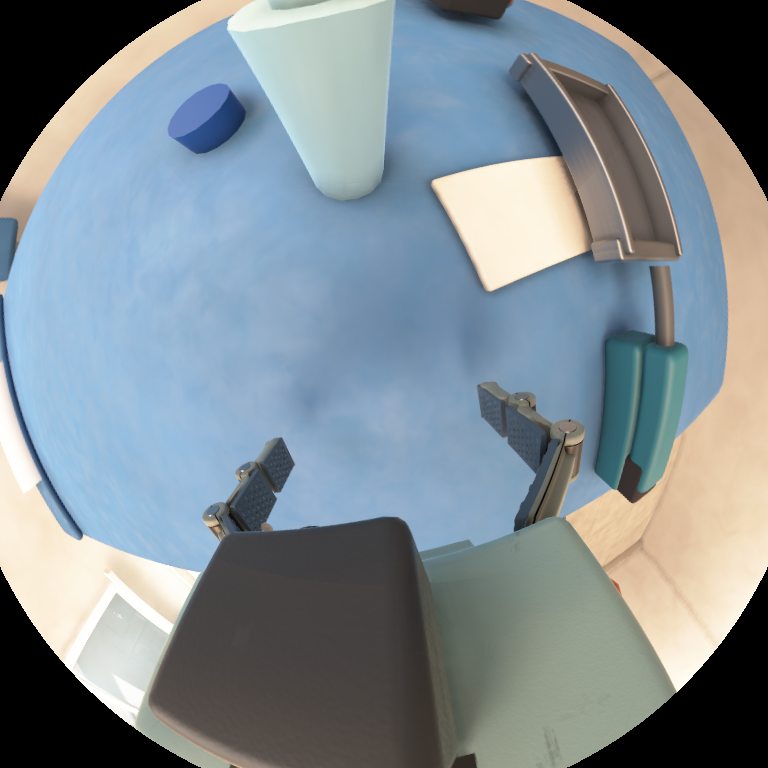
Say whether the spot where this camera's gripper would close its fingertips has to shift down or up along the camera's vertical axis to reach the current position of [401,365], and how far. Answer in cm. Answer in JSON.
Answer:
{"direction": "up", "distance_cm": 4.4}

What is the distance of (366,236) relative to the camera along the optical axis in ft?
0.558

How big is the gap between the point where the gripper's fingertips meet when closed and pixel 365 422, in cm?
4.5

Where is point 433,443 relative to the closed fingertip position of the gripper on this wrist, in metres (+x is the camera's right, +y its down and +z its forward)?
(0.046, 0.023, 0.051)

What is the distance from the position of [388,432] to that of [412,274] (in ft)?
0.426

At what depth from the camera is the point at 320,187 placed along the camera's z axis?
5.77 inches

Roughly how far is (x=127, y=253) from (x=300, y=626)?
349 millimetres

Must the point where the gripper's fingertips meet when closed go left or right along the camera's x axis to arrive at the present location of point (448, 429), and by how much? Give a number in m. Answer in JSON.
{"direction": "right", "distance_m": 0.059}

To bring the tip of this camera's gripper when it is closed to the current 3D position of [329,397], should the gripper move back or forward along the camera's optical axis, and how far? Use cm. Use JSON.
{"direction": "forward", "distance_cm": 3.6}

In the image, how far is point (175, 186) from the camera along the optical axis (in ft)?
0.455

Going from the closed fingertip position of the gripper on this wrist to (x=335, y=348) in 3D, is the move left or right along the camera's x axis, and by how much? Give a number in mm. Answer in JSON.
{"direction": "left", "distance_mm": 35}

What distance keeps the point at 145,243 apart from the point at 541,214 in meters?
0.379

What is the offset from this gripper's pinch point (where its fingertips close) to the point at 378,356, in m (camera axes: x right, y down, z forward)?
(-0.002, -0.051, 0.027)

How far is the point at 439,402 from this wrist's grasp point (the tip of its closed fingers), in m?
0.064

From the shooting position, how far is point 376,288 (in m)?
0.182

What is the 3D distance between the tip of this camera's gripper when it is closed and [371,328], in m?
0.075

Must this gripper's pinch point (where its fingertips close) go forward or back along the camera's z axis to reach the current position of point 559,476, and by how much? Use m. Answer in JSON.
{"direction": "back", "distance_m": 0.096}

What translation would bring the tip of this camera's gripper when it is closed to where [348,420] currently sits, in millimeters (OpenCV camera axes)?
(-27, 0, 42)

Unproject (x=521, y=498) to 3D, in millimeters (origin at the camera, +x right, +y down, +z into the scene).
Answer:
(159, 133, 247)

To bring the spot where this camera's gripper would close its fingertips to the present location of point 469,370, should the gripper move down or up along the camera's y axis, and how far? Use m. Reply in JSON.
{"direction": "up", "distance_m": 0.041}
